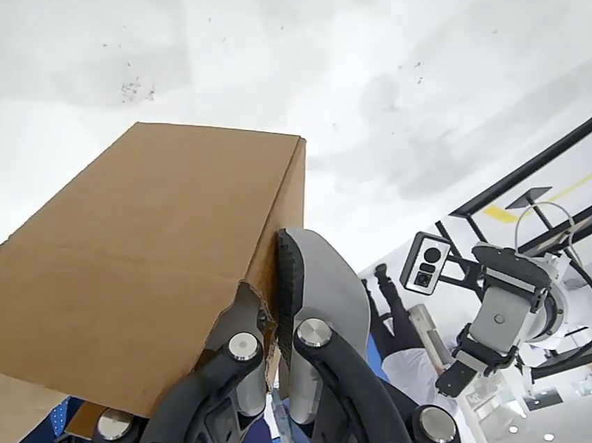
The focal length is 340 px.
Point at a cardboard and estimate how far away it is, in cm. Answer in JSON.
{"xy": [99, 302], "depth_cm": 9.1}
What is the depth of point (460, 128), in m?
0.412
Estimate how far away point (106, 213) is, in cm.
11.1
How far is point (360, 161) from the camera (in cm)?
40.7
